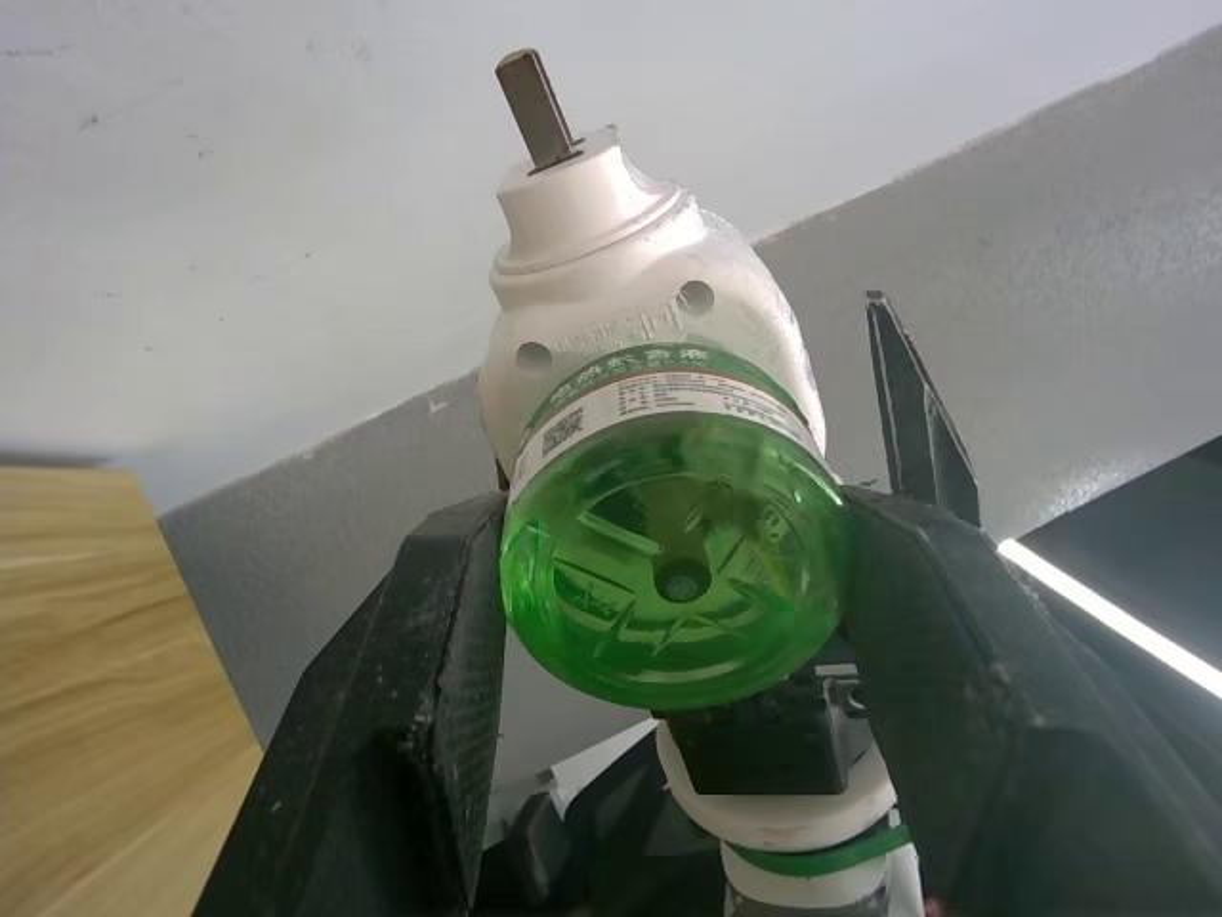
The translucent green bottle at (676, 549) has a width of 4.0 cm.
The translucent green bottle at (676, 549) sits 8.9 cm from the camera.
